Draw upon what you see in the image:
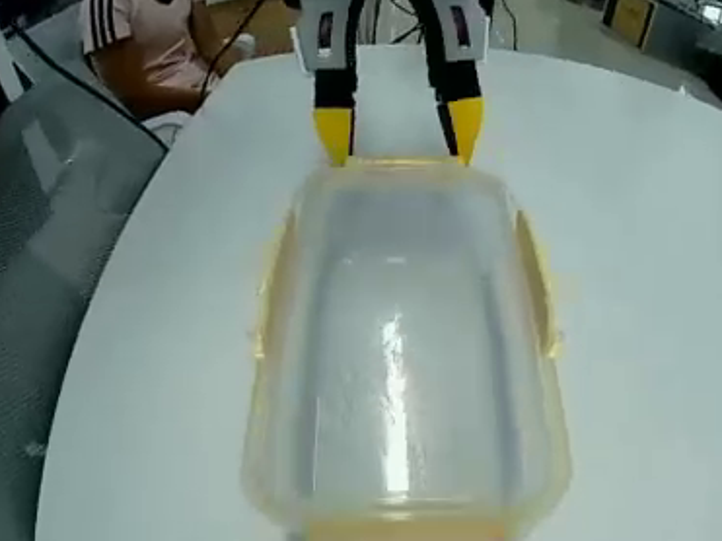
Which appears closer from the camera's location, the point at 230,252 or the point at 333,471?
the point at 333,471

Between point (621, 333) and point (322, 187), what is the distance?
0.208 meters

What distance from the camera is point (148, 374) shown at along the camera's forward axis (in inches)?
8.81

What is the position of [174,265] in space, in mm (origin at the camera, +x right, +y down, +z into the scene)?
(-137, -9, 281)

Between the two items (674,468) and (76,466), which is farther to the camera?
(76,466)

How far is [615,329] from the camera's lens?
222 millimetres

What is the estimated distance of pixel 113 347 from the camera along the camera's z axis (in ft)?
0.785

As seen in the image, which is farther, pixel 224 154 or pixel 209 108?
pixel 209 108

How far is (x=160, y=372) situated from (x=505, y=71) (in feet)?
1.758

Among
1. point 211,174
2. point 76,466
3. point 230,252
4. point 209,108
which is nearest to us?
point 76,466

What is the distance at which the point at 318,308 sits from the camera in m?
0.221

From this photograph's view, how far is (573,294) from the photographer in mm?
241

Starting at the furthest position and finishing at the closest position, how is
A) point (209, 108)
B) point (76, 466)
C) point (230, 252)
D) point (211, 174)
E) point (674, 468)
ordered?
1. point (209, 108)
2. point (211, 174)
3. point (230, 252)
4. point (76, 466)
5. point (674, 468)

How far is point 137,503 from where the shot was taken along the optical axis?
17.1 cm

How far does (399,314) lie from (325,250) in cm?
5.6

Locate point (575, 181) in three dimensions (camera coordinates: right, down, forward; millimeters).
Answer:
(183, -87, 322)

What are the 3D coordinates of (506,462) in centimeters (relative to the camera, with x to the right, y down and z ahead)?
(6.9, 8.9, 17.0)

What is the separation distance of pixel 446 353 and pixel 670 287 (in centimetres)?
19.3

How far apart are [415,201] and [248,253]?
0.121 meters

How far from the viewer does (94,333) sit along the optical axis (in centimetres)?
24.9

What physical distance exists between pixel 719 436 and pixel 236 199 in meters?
0.391

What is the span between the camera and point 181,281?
270 mm

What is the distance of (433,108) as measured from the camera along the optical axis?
1.339 feet
